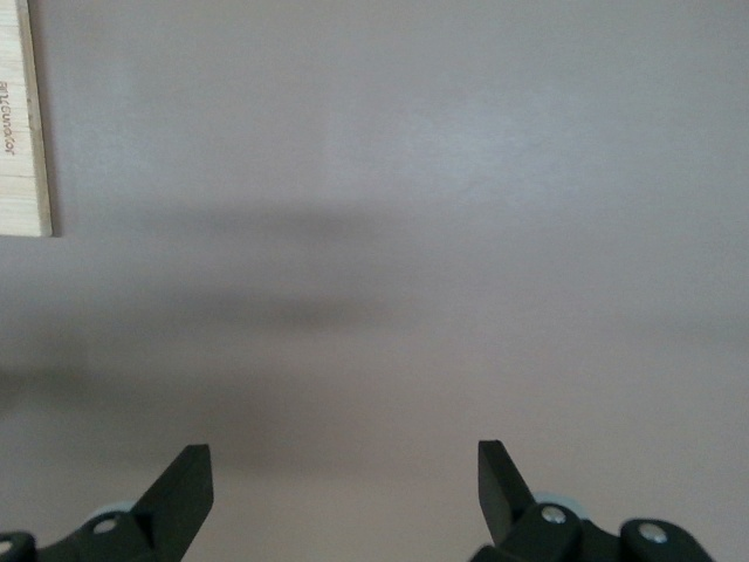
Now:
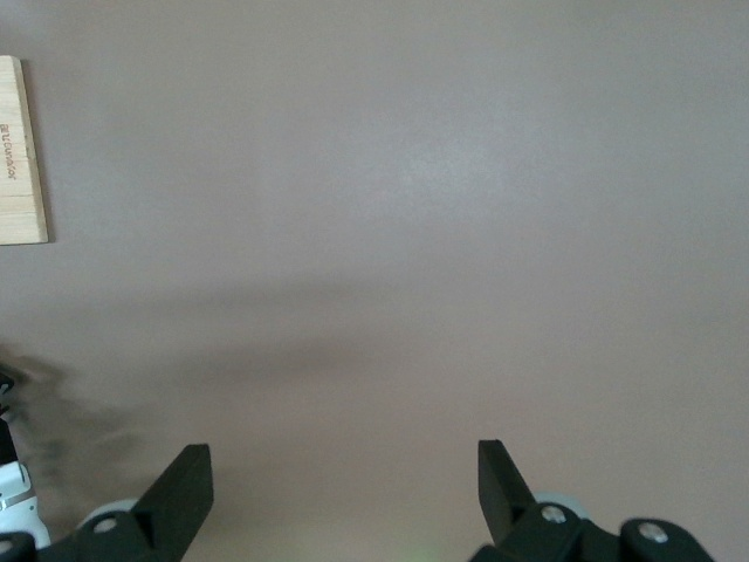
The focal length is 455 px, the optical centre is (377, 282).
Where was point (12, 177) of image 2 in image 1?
[10, 151]
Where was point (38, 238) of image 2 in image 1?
[39, 231]
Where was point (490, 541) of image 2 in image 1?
on the gripper
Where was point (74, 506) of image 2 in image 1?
hidden
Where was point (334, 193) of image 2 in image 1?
[416, 214]
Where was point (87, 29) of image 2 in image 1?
out of view
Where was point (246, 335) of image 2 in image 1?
[284, 376]
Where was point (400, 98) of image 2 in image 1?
[524, 95]
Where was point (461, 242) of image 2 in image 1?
[575, 296]
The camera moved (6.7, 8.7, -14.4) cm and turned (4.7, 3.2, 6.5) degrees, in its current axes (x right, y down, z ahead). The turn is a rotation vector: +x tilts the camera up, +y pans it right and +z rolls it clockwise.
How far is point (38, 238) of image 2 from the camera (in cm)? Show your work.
Same point in image 1: (39, 231)
Lens distortion: small
Corrected for the turn = (39, 231) rotated by (-4.7, -3.2, -6.5) degrees = (-3, 309)
Shift in y = 309 - 238 = 71 px
Pixels from centre = 309 - 282 = 27 px
Depth = (focal length * move down - pixels from centre * move ahead) / shift = (455 * 8.7 - 27 * (-14.4)) / 71 = (3958.5 - (-388.8)) / 71 = 4347.3 / 71 = 61.2 cm
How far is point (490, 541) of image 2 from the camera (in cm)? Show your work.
Same point in image 1: it moves with the camera, so can't triangulate
Depth by eye ~ 68.7 cm
